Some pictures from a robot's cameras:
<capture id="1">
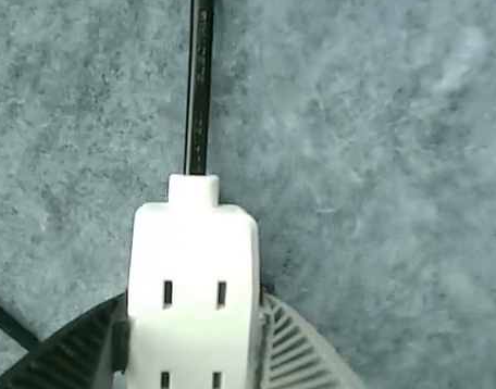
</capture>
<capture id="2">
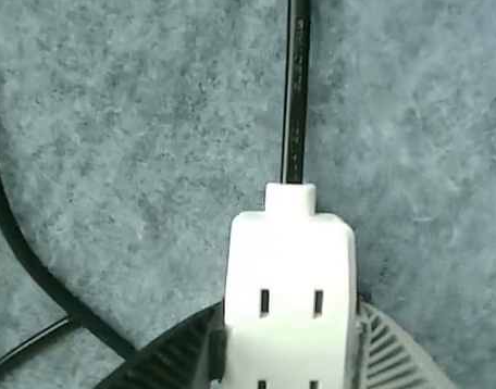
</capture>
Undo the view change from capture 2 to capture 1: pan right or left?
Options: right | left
left
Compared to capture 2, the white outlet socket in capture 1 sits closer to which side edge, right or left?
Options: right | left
left
